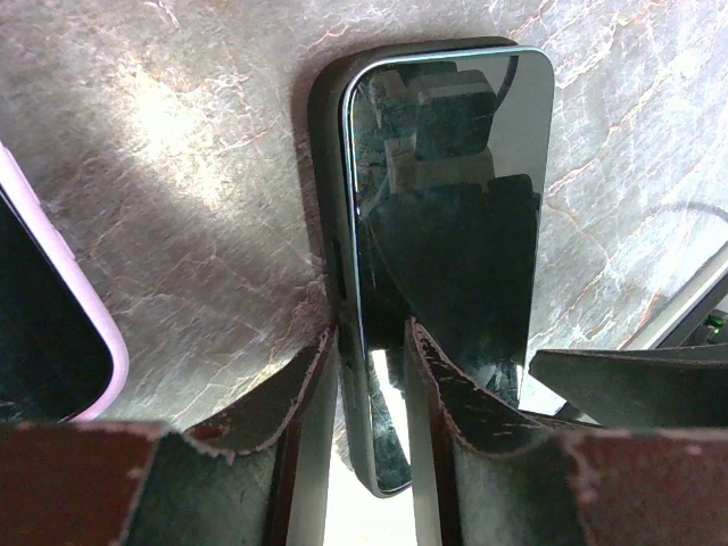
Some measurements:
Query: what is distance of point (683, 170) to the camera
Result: 26.3 centimeters.
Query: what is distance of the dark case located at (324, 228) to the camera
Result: 13.5 centimeters.
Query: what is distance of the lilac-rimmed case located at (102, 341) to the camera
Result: 10.1 centimeters.
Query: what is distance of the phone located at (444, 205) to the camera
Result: 14.5 centimeters.
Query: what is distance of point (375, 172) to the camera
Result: 12.8 centimeters.
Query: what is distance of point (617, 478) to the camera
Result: 3.1 centimeters.
